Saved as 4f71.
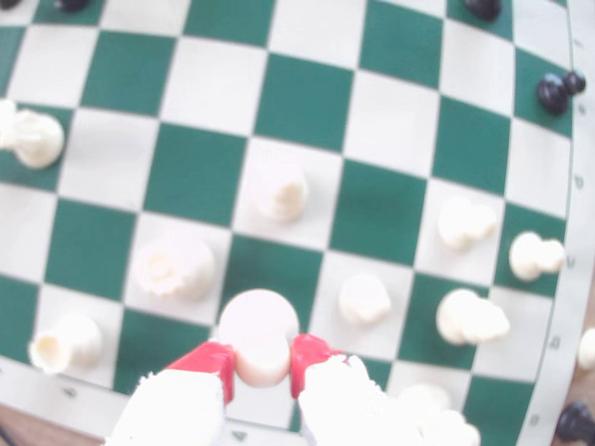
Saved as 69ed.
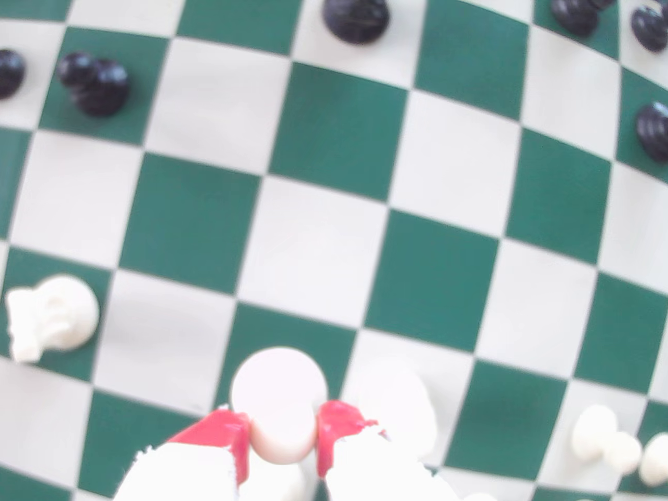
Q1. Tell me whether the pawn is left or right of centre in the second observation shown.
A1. left

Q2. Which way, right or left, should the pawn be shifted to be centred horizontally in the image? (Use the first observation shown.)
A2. left

